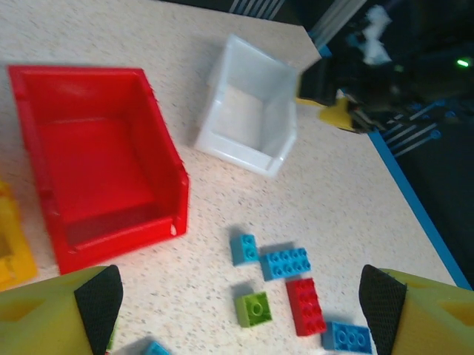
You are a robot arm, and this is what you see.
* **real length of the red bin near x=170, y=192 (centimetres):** 18.5
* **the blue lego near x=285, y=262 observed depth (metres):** 0.362
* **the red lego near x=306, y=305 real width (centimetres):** 3.6
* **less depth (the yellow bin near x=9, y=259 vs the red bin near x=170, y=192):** yellow bin
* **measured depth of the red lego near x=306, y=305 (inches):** 13.8
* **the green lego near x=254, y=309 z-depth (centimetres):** 32.1
